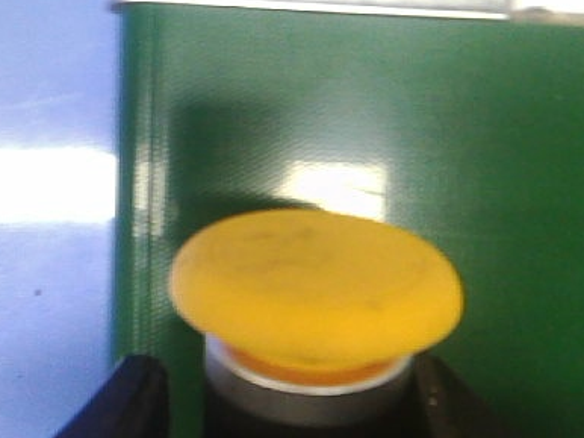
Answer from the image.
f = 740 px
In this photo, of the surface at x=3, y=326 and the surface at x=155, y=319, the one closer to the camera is the surface at x=155, y=319.
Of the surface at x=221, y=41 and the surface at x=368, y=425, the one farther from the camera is the surface at x=221, y=41.
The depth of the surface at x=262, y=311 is 10 cm.
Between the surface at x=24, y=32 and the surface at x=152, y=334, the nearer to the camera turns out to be the surface at x=152, y=334.
